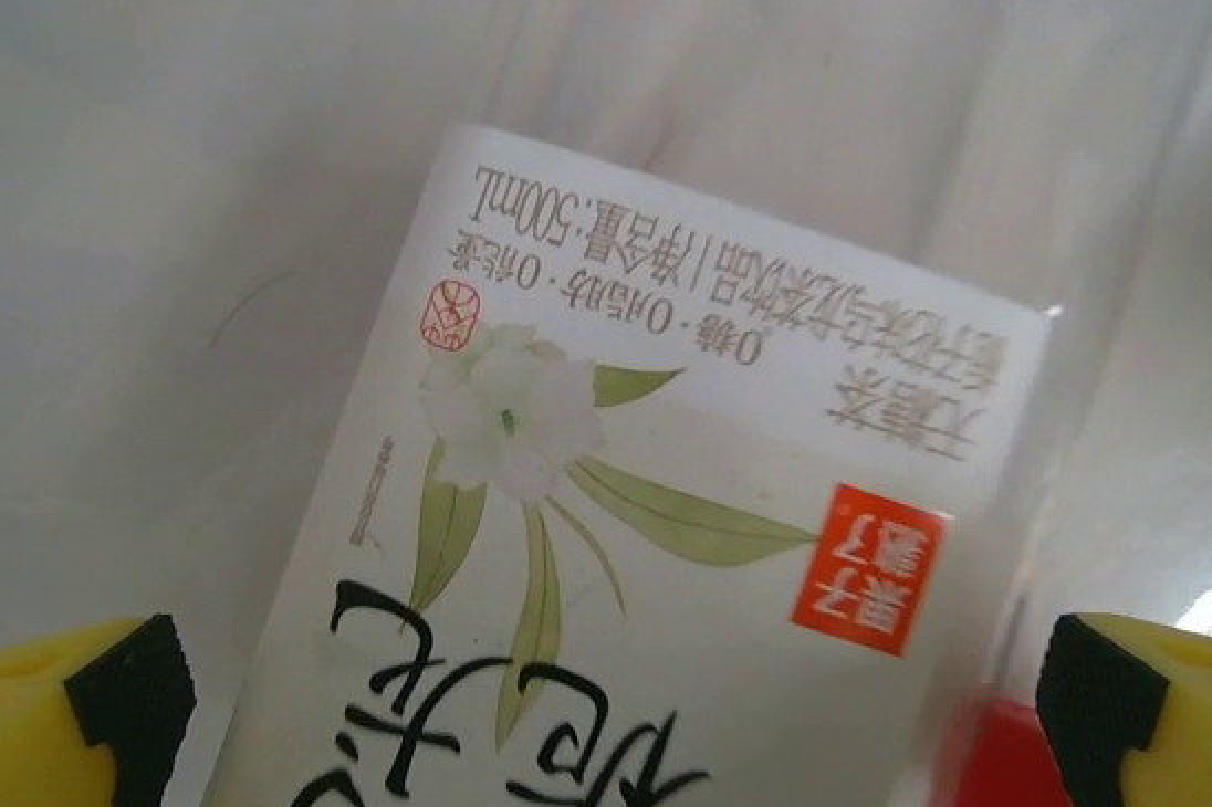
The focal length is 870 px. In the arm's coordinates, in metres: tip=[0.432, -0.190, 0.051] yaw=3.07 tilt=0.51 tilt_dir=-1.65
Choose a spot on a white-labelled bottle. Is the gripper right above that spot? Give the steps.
White-labelled bottle: pixel (660, 582)
Going straight down, the gripper lands at: (608, 660)
Offset right in the picture ≈ 0.005 m
Offset up in the picture ≈ 0.013 m
Picture right, in the arm's axes = (cos(yaw), sin(yaw)) = (cos(3.07), sin(3.07)) = (-0.997, 0.072)
Picture up, in the arm's axes = (-sin(yaw), cos(yaw)) = (-0.072, -0.997)
Move = offset right × picture right + offset up × picture up = 0.005 × (-0.997, 0.072) + 0.013 × (-0.072, -0.997) = (-0.006, -0.013) m
Target = tip + move = (0.432, -0.190) + (-0.006, -0.013) = (0.426, -0.203) m
Distance to move = √((-0.006)² + (-0.013)²) = 0.014 m
Lined up (within 0.02 m)? 0.014 < 0.02, so yes
